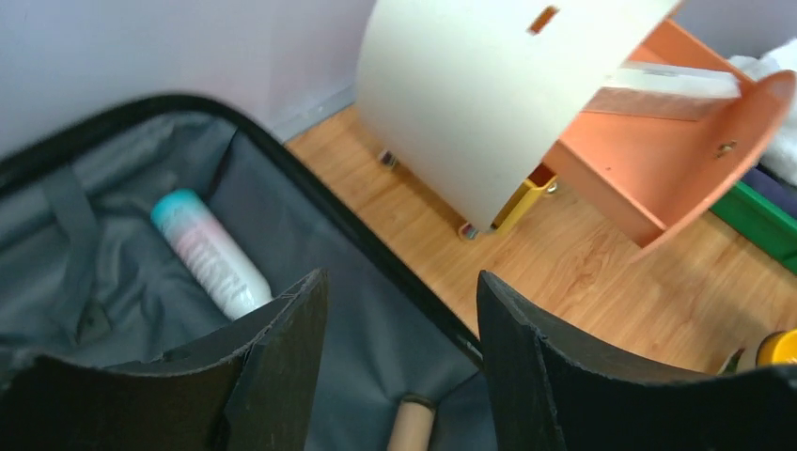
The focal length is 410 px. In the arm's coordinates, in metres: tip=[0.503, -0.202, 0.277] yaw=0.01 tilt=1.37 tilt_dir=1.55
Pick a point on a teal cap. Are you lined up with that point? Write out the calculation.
Teal cap: at (175, 203)
Where the gripper would land if lowered straight down: (369, 370)
Error right in the picture ~ -0.181 m
Error up in the picture ~ 0.132 m
Picture right, in the arm's axes = (cos(yaw), sin(yaw)) = (cos(0.01), sin(0.01)) = (1.000, 0.010)
Picture up, in the arm's axes = (-sin(yaw), cos(yaw)) = (-0.010, 1.000)
Move = error right * picture right + error up * picture up = -0.181 * (1.000, 0.010) + 0.132 * (-0.010, 1.000) = (-0.182, 0.130) m
Goal = tip + move = (0.503, -0.202) + (-0.182, 0.130) = (0.321, -0.072) m
Length of the move = sqrt((-0.182)**2 + 0.130**2) = 0.224 m
Lined up (within 0.02 m)? 0.224 >= 0.02, so no
